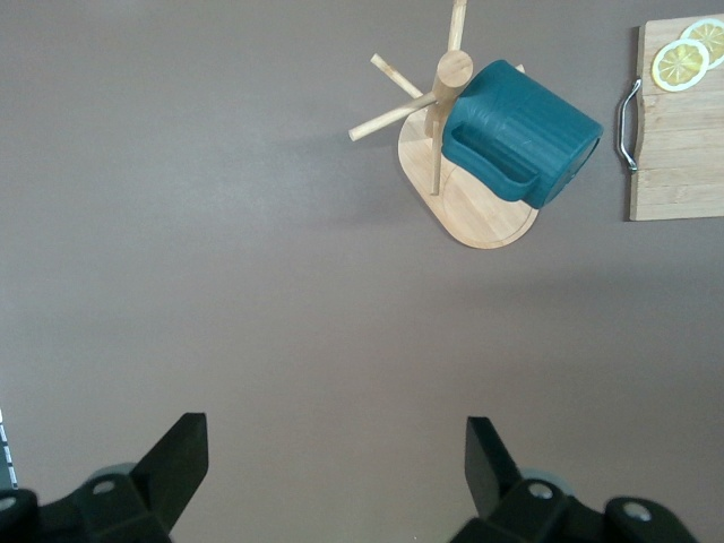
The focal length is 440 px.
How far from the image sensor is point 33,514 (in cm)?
10.2

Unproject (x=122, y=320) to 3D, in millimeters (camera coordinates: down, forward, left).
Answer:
(69, 677, 377)

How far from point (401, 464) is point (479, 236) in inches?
14.48

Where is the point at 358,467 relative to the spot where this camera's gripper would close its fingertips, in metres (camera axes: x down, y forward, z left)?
(0.238, 0.521, 0.002)

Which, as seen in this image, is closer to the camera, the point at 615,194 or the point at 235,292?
the point at 615,194

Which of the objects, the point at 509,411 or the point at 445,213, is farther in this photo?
the point at 509,411

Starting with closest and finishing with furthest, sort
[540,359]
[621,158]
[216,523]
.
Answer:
[621,158], [540,359], [216,523]

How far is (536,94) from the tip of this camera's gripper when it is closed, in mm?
291

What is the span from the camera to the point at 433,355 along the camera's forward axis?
2.100 feet

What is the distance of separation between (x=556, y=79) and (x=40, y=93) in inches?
28.14

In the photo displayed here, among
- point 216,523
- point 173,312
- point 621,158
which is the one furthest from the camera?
point 216,523

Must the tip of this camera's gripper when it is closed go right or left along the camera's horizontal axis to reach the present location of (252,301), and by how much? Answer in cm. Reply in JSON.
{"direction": "left", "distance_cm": 15.7}

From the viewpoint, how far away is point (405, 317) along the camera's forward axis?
2.079 feet

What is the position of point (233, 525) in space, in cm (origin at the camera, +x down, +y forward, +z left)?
(41.6, 72.7, 22.1)

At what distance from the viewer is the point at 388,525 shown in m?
0.70

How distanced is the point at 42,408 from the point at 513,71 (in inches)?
33.24

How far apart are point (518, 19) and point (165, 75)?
476 millimetres

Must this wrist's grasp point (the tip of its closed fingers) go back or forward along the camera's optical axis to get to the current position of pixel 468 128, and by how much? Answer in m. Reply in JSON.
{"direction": "forward", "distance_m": 0.171}

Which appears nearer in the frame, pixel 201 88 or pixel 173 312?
pixel 201 88

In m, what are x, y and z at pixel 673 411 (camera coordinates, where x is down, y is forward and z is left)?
(0.193, 0.621, -0.440)

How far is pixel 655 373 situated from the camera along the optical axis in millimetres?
613

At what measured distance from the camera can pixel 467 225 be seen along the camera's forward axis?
59.2 centimetres

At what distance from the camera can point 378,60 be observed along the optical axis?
0.44 m

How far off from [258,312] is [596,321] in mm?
484

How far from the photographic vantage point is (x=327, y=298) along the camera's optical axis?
2.097 feet

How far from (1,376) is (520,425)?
834mm

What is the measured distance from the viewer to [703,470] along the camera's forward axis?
63.2 centimetres
